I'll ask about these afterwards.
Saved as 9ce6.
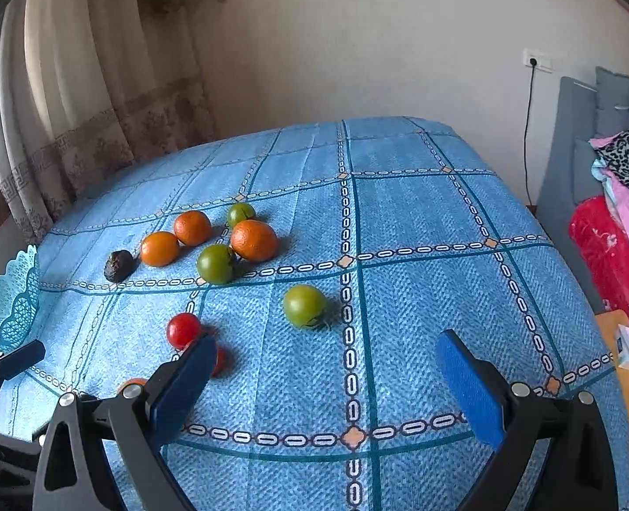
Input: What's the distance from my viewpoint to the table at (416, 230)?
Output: About 8.6 inches
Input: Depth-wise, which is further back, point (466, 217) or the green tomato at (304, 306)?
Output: Point (466, 217)
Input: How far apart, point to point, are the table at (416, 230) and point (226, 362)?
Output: About 7.1 inches
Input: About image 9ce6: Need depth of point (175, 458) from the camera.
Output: About 4.5 inches
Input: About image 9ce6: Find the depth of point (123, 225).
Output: About 12.8 inches
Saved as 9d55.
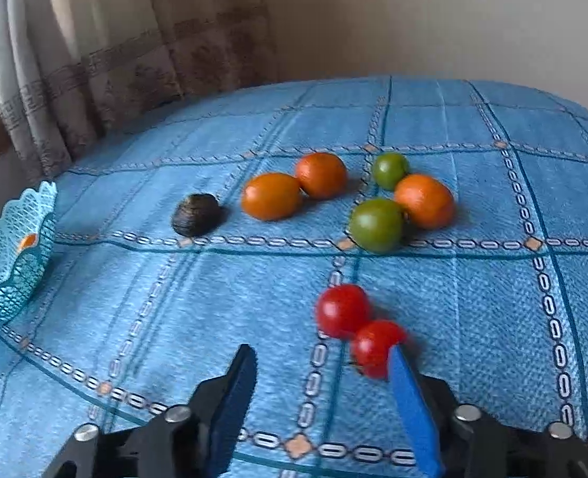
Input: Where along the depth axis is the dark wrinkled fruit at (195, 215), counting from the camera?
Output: About 9.5 inches
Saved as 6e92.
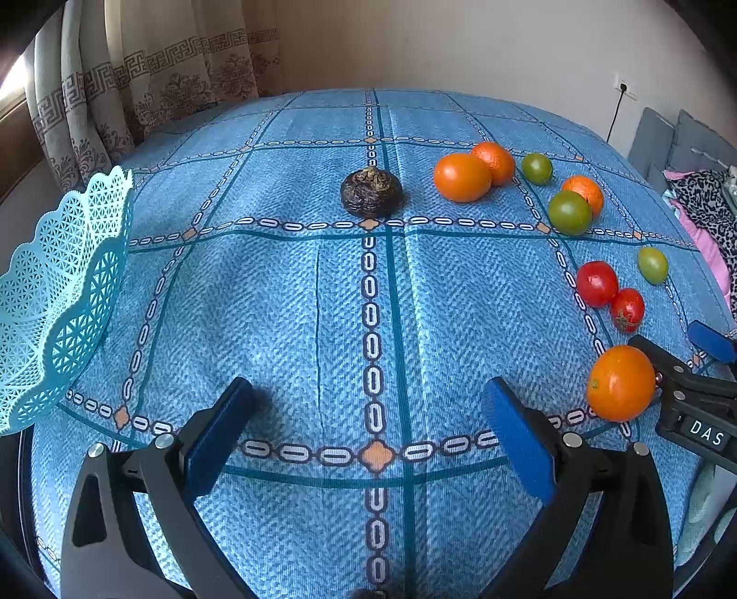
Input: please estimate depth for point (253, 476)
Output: About 3.5 inches
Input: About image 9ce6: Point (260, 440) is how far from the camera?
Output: About 4.8 inches
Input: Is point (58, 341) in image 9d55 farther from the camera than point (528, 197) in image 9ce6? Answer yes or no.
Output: No
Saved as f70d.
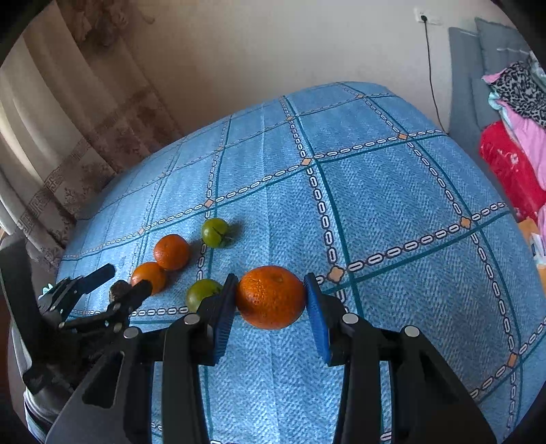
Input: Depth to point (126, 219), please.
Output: About 12.1 inches
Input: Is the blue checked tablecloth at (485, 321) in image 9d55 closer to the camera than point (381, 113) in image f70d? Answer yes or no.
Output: Yes
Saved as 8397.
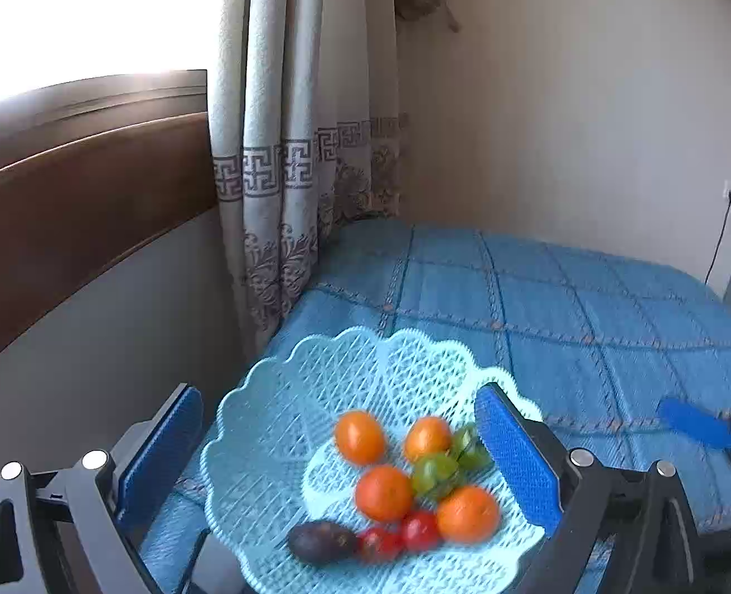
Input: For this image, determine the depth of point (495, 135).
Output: About 40.5 inches
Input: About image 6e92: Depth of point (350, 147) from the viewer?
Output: About 9.1 inches
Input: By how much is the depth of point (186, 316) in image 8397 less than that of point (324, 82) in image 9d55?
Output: 6.6 inches
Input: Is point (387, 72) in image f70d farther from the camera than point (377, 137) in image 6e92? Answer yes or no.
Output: Yes
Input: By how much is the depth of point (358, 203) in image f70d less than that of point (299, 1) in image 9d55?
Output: 29.4 inches
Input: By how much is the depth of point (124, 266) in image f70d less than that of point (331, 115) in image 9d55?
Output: 4.8 inches
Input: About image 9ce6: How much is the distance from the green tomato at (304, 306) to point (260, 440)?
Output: About 3.3 inches
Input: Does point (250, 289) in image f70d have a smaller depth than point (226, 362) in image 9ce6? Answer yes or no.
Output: Yes
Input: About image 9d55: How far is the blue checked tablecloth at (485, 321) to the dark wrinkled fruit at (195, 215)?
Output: About 8.2 inches
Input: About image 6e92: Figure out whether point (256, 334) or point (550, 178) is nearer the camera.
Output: Point (256, 334)
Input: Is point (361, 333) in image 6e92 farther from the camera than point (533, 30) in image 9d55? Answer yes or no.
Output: No
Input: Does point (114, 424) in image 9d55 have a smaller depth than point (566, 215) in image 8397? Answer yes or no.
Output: Yes
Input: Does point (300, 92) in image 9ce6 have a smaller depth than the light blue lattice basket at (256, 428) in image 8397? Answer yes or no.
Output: No
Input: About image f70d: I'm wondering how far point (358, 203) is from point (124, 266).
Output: About 12.1 inches
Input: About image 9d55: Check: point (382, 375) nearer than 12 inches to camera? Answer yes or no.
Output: Yes
